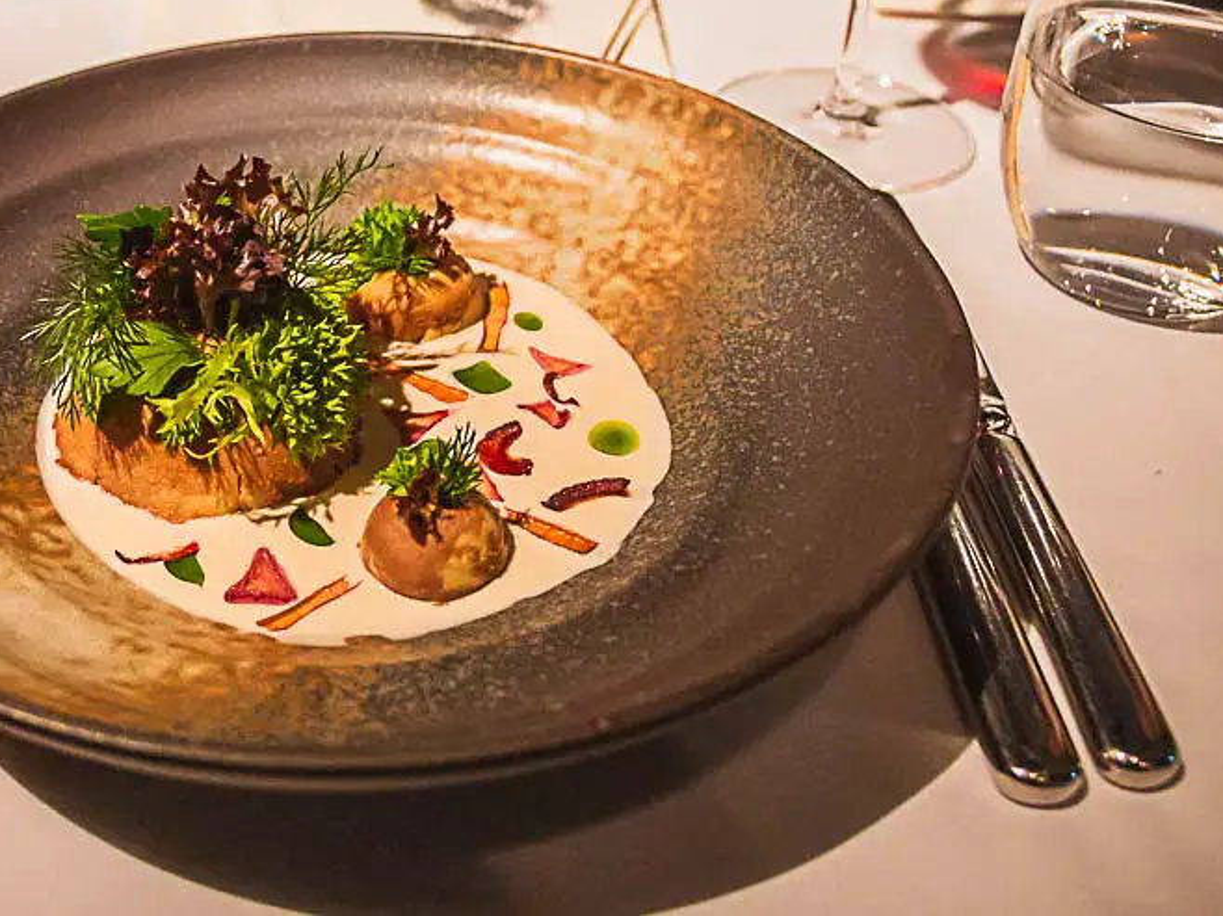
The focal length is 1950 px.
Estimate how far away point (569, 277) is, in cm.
51.1
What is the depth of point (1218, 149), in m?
0.469
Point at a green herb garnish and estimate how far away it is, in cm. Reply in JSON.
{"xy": [214, 314], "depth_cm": 44.8}
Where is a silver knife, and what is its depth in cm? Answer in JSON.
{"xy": [1069, 608], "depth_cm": 40.7}
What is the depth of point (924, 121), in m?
0.615
